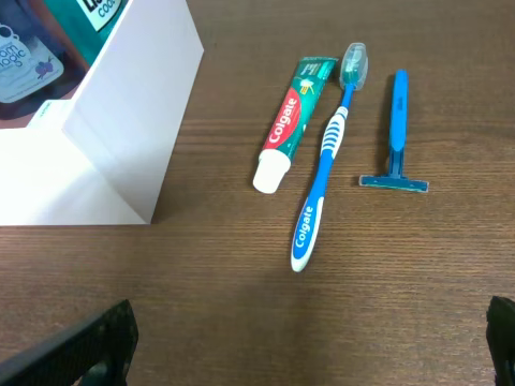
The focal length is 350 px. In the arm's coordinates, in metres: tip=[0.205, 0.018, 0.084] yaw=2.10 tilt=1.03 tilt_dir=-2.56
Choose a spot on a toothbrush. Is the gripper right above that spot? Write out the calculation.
Toothbrush: at (354, 63)
Going straight down, the gripper lands at: (320, 368)
Error right in the picture ≈ 0.032 m
Error up in the picture ≈ 0.211 m
Picture right, in the arm's axes = (cos(yaw), sin(yaw)) = (cos(2.10), sin(2.10)) = (-0.505, 0.863)
Picture up, in the arm's axes = (-sin(yaw), cos(yaw)) = (-0.863, -0.505)
Move = error right × picture right + error up × picture up = 0.032 × (-0.505, 0.863) + 0.211 × (-0.863, -0.505) = (-0.198, -0.079) m
New position = tip + move = (0.205, 0.018) + (-0.198, -0.079) = (0.007, -0.061) m
Distance to move = √((-0.198)² + (-0.079)²) = 0.213 m
Lined up (within 0.02 m)? 0.213 ≥ 0.02, so no
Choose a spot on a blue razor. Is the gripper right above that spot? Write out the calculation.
Blue razor: at (393, 181)
Going straight down, the gripper lands at: (320, 368)
Error right in the picture ≈ 0.049 m
Error up in the picture ≈ 0.108 m
Picture right, in the arm's axes = (cos(yaw), sin(yaw)) = (cos(2.10), sin(2.10)) = (-0.505, 0.863)
Picture up, in the arm's axes = (-sin(yaw), cos(yaw)) = (-0.863, -0.505)
Move = error right × picture right + error up × picture up = 0.049 × (-0.505, 0.863) + 0.108 × (-0.863, -0.505) = (-0.118, -0.012) m
New position = tip + move = (0.205, 0.018) + (-0.118, -0.012) = (0.087, 0.006) m
Distance to move = √((-0.118)² + (-0.012)²) = 0.119 m
Lined up (within 0.02 m)? 0.119 ≥ 0.02, so no
